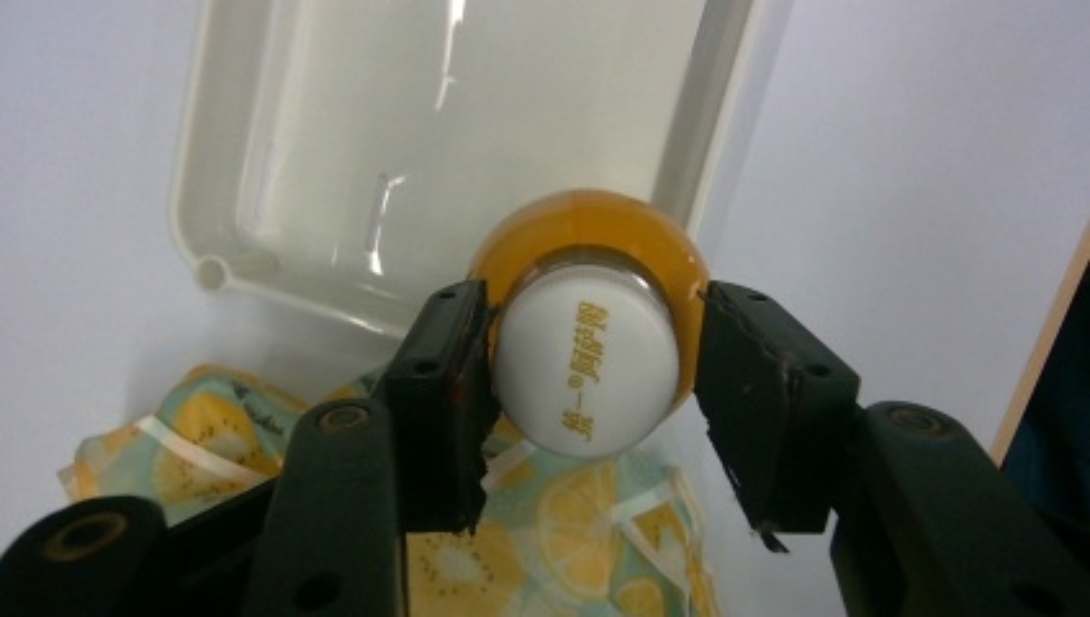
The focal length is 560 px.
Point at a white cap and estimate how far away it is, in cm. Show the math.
Position in the image: (584, 366)
Edge pixels: (586, 266), (586, 456)
Size in the image = 456 - 266 = 190 px
Physical size ≈ 3.3 cm
Distance = focal length × physical size / size in the image = 560 × 3.3 / 190 = 9.7 cm
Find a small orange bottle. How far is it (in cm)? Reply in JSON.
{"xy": [587, 263], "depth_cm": 9.3}
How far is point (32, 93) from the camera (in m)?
0.26
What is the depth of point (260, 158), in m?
0.25
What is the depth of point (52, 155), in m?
0.27
